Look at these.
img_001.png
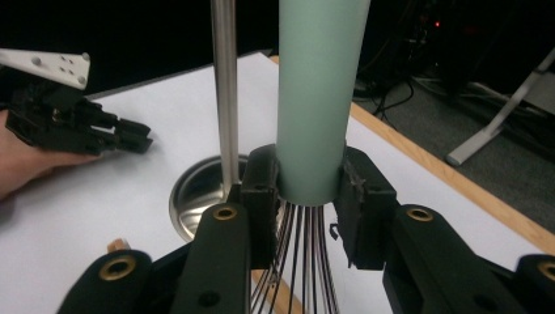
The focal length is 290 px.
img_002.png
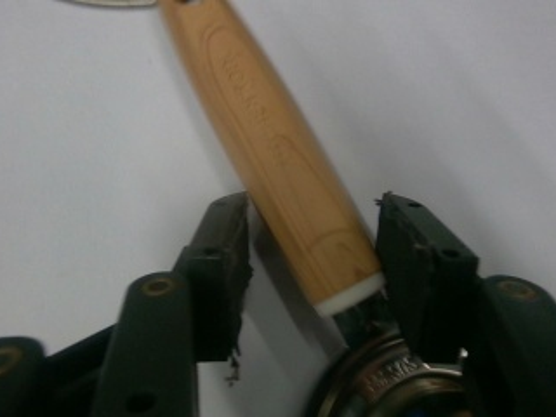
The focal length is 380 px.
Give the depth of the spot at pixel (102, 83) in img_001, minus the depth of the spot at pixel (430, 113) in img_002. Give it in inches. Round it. 41 in
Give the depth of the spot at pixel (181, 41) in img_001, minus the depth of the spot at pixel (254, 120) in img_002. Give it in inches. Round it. 48 in
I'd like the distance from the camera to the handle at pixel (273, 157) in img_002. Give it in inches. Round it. 4 in
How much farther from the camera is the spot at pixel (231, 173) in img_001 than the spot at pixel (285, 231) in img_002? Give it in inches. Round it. 8 in
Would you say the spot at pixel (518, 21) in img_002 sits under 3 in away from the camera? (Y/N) N
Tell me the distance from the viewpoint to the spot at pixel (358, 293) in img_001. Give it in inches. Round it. 11 in
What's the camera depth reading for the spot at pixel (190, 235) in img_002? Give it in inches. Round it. 4 in
